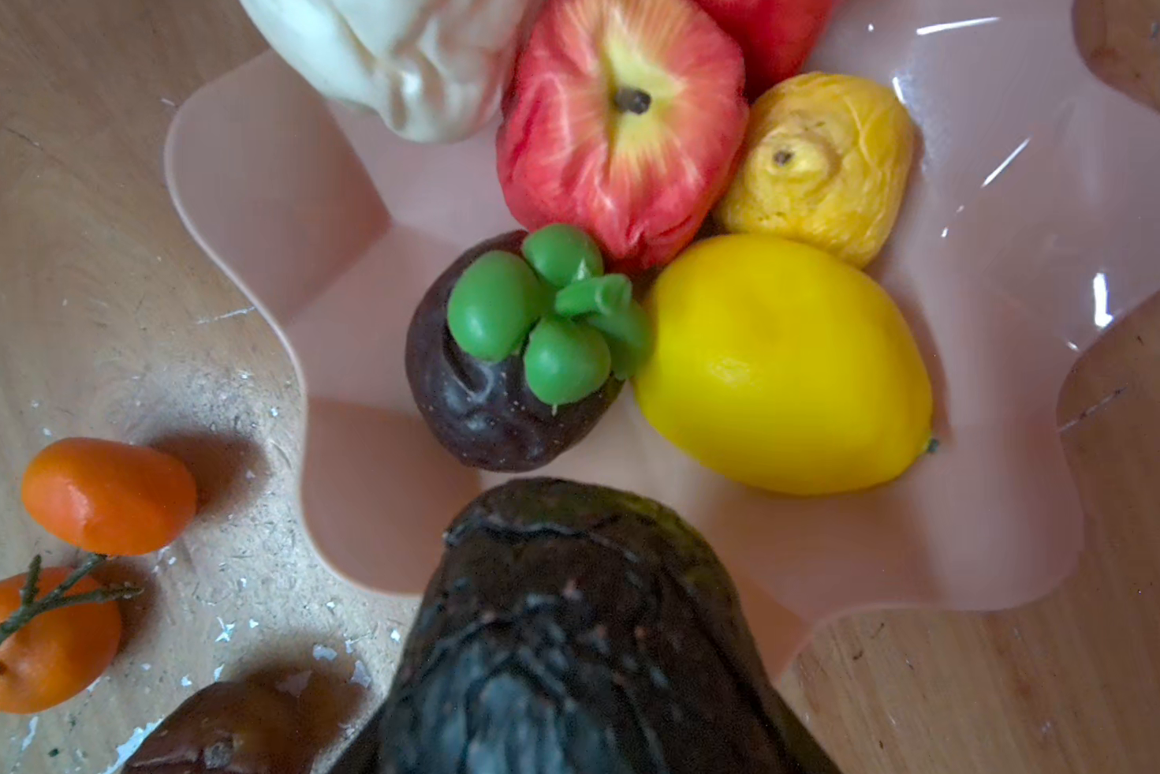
Which direction word would mislead someone about where the wrinkled yellow fruit at pixel (x=821, y=162) is relative to the dark round fruit at pixel (x=512, y=362), left or right?
Left

Sweeping your eyes across the image from right to left, which do you reach first, the red apple at pixel (x=621, y=107) or the wrinkled yellow fruit at pixel (x=821, y=162)?
The wrinkled yellow fruit

Of right or left, which half of the picture lacks the smooth yellow lemon at pixel (x=785, y=362)?
Left

Working right-to-left across the frame, which of the dark round fruit at pixel (x=512, y=362) and the smooth yellow lemon at pixel (x=785, y=362) gets handled last, the dark round fruit at pixel (x=512, y=362) or the smooth yellow lemon at pixel (x=785, y=362)?
The dark round fruit

